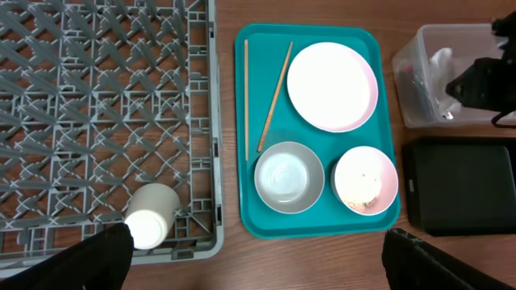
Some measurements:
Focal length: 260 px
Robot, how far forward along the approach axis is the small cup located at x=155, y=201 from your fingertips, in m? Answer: That'd be 0.217 m.
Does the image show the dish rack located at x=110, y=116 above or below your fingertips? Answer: In the image, the dish rack located at x=110, y=116 is above the fingertips.
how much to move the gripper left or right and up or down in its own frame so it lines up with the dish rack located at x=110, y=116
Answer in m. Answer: Move the gripper 0.229 m left and 0.063 m down.
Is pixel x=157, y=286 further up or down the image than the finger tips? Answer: In the image, pixel x=157, y=286 appears further down.
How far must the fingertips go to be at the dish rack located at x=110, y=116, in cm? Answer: Close to 38.9 cm.
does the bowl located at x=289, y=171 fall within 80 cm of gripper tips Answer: yes
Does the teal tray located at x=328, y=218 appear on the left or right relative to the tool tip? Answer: Right, that's it.
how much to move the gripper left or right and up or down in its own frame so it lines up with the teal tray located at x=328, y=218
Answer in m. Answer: You'd move 0.128 m right and 0.260 m down.
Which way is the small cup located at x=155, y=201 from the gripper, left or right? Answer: Left for the small cup located at x=155, y=201.
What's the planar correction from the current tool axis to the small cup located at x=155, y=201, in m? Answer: In the gripper's frame, pointing the fingers straight at the small cup located at x=155, y=201 calls for a shift of 0.142 m left and 0.155 m down.
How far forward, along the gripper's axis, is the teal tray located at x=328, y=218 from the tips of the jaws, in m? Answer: 0.303 m forward.
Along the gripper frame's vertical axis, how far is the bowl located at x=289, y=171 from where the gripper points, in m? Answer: In the end effector's frame, the vertical correction needed to align with the bowl located at x=289, y=171 is 0.182 m down.
